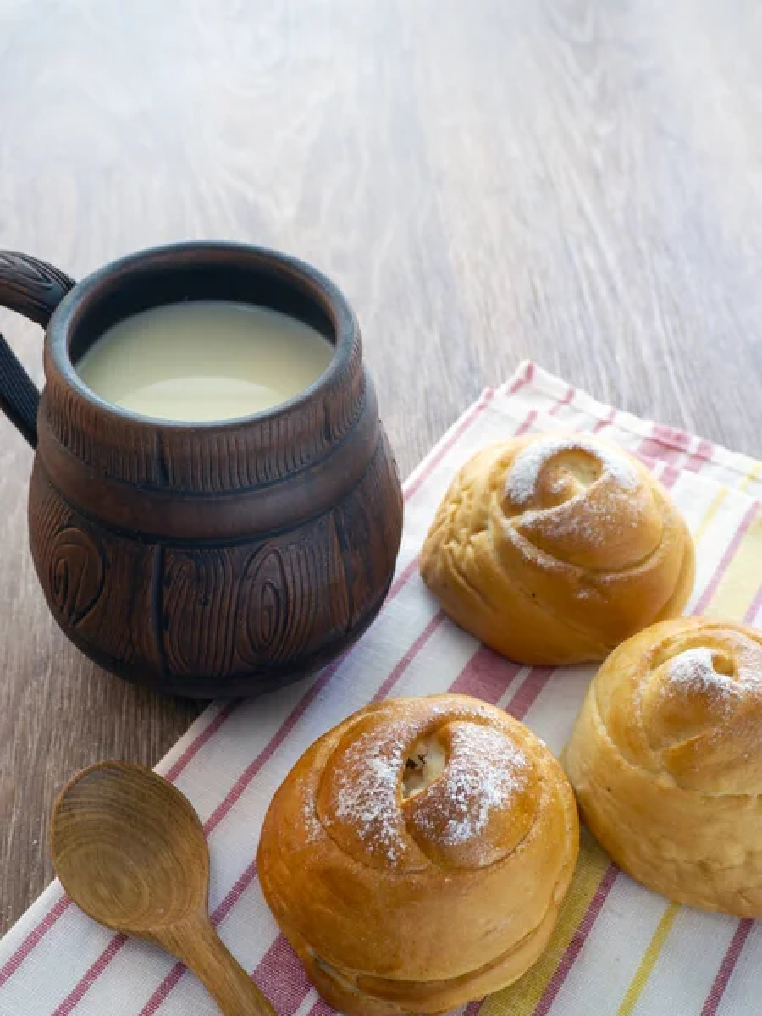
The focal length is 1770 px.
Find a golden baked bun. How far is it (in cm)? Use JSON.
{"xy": [556, 549], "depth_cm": 50.8}
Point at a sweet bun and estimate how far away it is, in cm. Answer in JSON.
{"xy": [420, 854], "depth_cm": 43.7}
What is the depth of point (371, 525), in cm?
48.1
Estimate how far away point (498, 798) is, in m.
0.45
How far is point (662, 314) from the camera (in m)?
0.69
